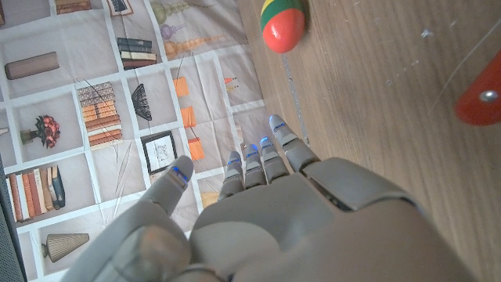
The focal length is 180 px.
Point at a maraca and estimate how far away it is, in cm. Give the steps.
Pixel: (282, 22)
Edges: (261, 26), (304, 26)
Size in pixels = 304 - 261 = 43 px
Real size: about 5.4 cm
Distance = focal length * real size / size in pixels = 180 * 5.4 / 43 = 22.6 cm
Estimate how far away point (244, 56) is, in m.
0.575
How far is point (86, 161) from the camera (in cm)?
53.4
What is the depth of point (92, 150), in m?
0.537
